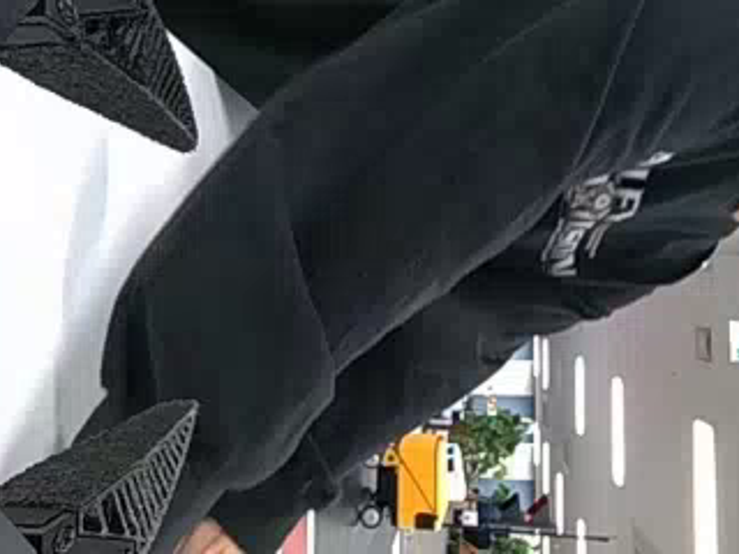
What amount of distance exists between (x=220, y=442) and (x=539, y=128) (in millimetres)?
208

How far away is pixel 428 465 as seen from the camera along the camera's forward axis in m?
4.21

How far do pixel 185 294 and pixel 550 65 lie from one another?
0.20 metres

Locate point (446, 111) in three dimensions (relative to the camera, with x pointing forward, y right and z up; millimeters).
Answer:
(235, 37, 78)

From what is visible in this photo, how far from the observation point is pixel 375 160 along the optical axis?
0.24 m

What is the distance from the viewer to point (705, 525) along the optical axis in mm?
3536

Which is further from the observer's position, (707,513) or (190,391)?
(707,513)

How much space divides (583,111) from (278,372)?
0.19m

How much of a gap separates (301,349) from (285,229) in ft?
0.18

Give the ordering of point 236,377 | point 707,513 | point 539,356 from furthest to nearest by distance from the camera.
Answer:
1. point 539,356
2. point 707,513
3. point 236,377

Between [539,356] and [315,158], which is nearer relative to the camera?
[315,158]

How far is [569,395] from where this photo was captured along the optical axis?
308.86 inches

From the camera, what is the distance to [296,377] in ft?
0.77

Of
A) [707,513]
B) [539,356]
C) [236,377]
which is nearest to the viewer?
[236,377]

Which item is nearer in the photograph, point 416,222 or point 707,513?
point 416,222

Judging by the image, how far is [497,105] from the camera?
23.2 centimetres

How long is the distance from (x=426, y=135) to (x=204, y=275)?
0.406 feet

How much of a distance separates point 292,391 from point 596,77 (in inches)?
8.12

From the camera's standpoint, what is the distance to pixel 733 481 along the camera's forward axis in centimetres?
320.5

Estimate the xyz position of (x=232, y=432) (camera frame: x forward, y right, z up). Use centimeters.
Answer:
(23.3, -6.3, -7.2)

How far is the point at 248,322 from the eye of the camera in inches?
9.21

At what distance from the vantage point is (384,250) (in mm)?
238

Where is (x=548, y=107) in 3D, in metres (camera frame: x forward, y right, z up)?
(0.231, 0.084, 0.080)
